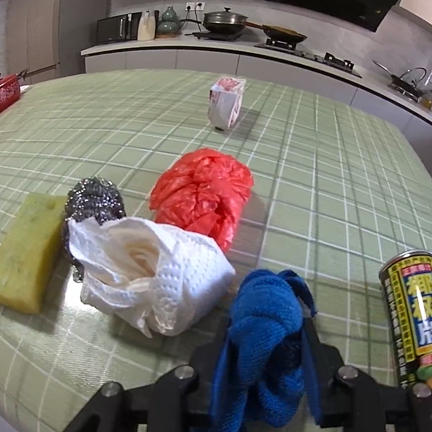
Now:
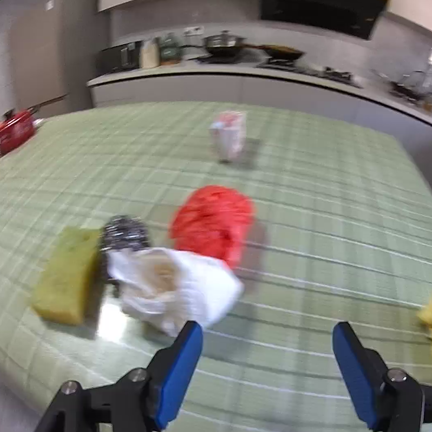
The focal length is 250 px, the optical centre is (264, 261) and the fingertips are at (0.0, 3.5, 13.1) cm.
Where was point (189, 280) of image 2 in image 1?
[169, 264]
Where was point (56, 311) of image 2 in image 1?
[9, 297]
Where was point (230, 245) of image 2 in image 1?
[223, 221]
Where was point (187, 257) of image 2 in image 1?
[169, 232]
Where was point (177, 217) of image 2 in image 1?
[160, 184]
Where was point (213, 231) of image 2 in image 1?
[203, 202]
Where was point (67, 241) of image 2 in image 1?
[30, 210]
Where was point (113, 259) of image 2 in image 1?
[74, 231]
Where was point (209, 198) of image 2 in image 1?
[200, 162]
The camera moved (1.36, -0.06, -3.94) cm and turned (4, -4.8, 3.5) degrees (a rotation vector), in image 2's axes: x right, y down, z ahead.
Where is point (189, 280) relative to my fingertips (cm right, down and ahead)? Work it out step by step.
In image 1: (169, 264)
Lens distortion: small
Corrected for the turn = (169, 264) rotated by (-4, 4.8, -3.5) degrees = (193, 286)
Shift in y = 286 - 280 = 6 px, too small to triangulate
Depth by eye ≈ 15.6 cm
Right of the camera ≈ -4.9 cm
Down from the camera ≈ 1.2 cm
Offset = (right, down, depth) - fingertips = (-4.9, 1.2, 15.6) - (0.0, 3.5, 13.1) = (-4.9, -2.3, 2.5) cm
Would closing now pinch that exact spot? no
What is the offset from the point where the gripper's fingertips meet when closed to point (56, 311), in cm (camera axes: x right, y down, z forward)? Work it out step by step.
In image 1: (9, 297)
Lens distortion: too large to triangulate
Depth by eye ≈ 14.6 cm
Right of the camera ≈ -16.7 cm
Down from the camera ≈ 4.1 cm
Offset = (right, down, depth) - fingertips = (-16.7, 4.1, 14.6) - (0.0, 3.5, 13.1) = (-16.7, 0.6, 1.5) cm
Would closing now pinch that exact spot? no
